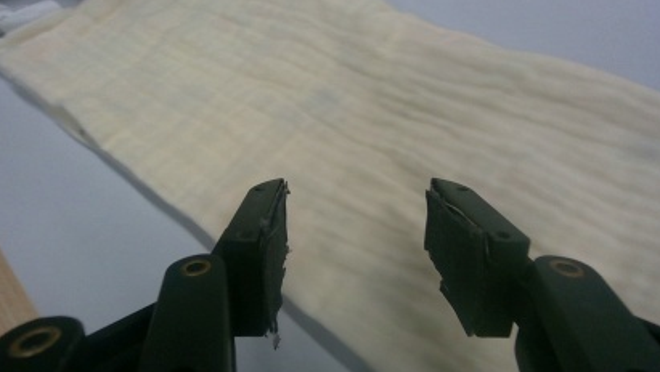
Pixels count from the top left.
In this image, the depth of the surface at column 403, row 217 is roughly 13.7cm.
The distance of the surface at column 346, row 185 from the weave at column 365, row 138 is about 2.4cm.
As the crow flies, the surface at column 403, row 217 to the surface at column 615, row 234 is 7.6cm.
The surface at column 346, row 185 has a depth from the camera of 14.4cm.
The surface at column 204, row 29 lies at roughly 19.1cm from the camera.
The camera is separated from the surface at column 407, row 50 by 17.4cm.
